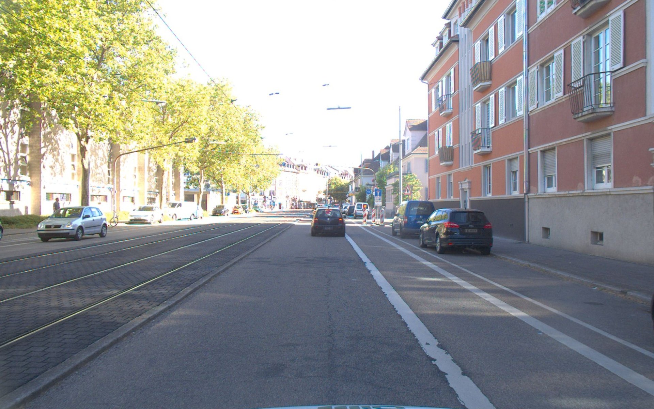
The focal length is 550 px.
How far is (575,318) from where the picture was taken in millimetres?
7900

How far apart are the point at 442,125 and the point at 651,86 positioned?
23.9 m

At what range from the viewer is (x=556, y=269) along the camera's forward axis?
45.2 ft

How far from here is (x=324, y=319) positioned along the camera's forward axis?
24.5 ft

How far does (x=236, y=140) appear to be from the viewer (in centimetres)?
6623

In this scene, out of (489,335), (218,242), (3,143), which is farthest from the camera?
(3,143)

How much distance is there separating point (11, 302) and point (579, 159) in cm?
1623

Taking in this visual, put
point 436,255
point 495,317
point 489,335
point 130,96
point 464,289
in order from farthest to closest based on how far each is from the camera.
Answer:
point 130,96 > point 436,255 > point 464,289 > point 495,317 > point 489,335

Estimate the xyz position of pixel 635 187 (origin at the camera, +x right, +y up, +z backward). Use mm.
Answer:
(7925, 325, -14366)

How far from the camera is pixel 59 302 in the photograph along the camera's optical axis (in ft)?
26.1

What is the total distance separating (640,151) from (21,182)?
37.0m

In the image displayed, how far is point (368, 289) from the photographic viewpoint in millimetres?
10230

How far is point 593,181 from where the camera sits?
17.1m

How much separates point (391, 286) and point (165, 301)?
14.2 ft

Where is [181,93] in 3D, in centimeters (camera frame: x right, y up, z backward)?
(-1354, 916, -4930)

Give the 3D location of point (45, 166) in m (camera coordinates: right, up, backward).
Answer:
(-20.29, 2.31, -38.84)

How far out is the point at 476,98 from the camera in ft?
96.5

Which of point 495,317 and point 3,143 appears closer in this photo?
point 495,317

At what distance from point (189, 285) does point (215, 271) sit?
217cm

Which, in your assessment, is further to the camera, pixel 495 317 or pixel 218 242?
pixel 218 242

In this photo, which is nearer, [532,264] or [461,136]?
[532,264]

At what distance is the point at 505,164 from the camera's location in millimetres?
24933

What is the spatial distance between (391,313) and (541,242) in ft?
47.7
